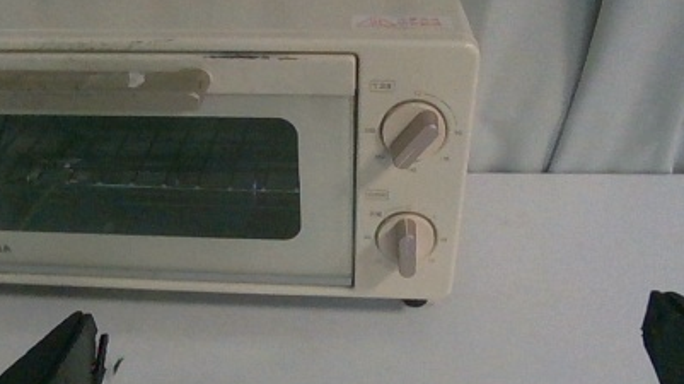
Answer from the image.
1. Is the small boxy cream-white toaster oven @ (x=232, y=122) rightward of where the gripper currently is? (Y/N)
N
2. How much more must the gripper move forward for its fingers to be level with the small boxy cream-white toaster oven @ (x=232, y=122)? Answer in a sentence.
The along-axis distance from the fingertips to the small boxy cream-white toaster oven @ (x=232, y=122) works out to 0.270 m.
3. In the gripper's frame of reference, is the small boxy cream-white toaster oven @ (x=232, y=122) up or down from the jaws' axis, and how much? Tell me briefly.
Move the gripper 0.102 m down.
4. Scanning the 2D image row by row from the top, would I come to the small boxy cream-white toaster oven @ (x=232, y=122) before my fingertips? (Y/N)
Y.
